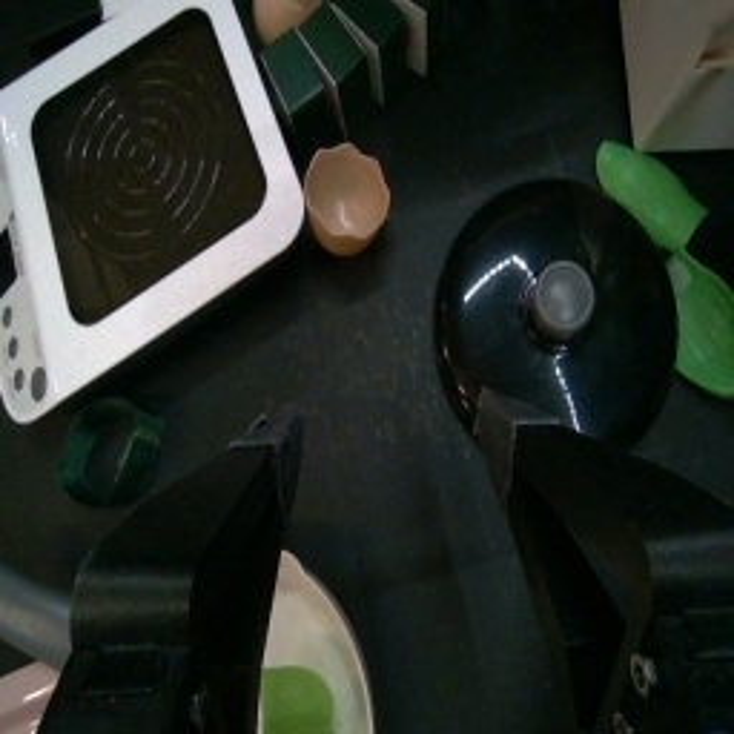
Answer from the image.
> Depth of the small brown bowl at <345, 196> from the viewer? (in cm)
27.4 centimetres
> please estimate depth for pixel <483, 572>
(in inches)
9.3 inches
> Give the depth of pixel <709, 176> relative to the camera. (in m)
0.260 metres
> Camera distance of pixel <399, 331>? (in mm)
270 millimetres
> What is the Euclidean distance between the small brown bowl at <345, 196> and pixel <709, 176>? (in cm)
21.3 centimetres
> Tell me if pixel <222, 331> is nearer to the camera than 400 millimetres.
Yes
